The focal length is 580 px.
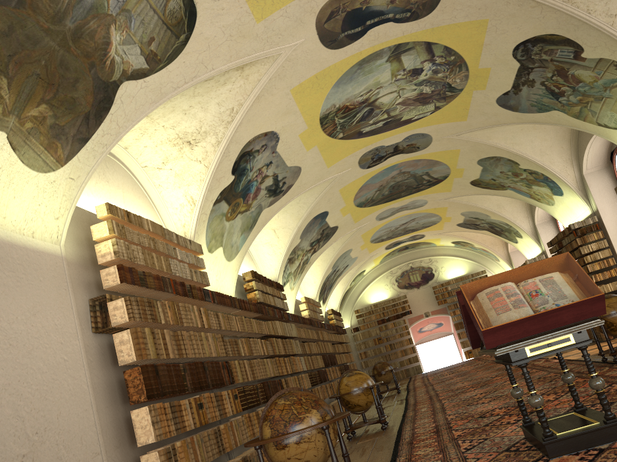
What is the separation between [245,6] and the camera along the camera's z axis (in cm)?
916

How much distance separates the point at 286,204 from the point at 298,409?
11.1 metres

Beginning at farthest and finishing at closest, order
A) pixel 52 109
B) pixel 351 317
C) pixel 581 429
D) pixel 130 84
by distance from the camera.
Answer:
pixel 351 317
pixel 130 84
pixel 52 109
pixel 581 429

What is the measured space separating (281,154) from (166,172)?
130 inches

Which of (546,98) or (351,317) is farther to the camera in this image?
(351,317)

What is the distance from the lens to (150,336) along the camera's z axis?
860cm

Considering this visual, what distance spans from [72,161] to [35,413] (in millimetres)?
3448

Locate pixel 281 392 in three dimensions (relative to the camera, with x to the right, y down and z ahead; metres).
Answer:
(-0.31, 1.89, 6.79)

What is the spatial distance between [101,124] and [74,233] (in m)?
1.69

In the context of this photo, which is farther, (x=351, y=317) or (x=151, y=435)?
(x=351, y=317)

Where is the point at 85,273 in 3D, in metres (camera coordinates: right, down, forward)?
(-3.32, 0.64, 8.74)

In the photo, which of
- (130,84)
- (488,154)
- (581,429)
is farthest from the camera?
(488,154)

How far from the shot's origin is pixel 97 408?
7861 mm

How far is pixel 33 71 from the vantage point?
7.00 meters

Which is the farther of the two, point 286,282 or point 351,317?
point 351,317

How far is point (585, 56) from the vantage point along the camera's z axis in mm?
12376

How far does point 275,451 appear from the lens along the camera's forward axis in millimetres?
6343

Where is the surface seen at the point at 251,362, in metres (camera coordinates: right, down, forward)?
(-1.30, 3.00, 13.27)

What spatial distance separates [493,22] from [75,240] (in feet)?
29.3

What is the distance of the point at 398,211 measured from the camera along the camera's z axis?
2619 cm

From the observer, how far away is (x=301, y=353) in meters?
19.5

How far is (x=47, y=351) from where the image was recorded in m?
7.06

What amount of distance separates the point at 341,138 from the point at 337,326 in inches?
675
